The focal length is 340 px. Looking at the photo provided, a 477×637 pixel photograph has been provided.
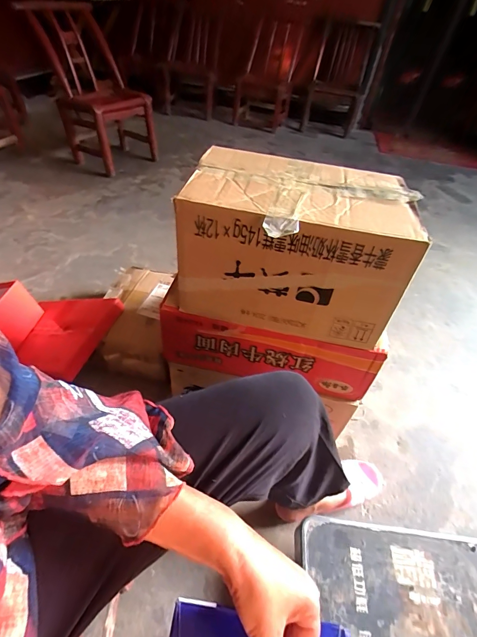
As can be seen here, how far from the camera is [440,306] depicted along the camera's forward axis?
117.4 cm

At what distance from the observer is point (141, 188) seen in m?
1.63

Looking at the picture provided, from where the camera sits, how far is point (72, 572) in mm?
282

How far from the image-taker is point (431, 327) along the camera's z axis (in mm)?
1115

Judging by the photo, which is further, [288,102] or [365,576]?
[288,102]

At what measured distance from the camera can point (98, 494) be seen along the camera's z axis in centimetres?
26.7

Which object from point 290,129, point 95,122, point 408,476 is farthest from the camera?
point 290,129

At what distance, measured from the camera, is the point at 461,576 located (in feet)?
1.82

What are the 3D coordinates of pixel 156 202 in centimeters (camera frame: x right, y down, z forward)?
(-36.1, -51.2, 151.4)

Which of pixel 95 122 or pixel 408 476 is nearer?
pixel 408 476

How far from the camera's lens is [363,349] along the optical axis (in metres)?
0.55

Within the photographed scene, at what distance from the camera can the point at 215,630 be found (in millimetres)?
331

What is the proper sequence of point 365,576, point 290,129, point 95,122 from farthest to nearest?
point 290,129 → point 95,122 → point 365,576

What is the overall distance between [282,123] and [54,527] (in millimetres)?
2696

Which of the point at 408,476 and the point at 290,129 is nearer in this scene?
the point at 408,476

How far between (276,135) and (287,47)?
1.584 feet

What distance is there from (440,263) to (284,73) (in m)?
1.81

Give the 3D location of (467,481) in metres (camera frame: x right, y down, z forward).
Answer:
(0.510, 0.363, 0.762)

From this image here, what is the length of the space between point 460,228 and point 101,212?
1.60 m

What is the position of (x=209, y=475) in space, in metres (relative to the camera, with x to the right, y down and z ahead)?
(-0.027, 0.147, 0.320)

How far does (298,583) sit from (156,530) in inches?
4.96

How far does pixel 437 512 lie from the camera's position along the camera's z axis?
715 mm

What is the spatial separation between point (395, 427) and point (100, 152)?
5.563 feet
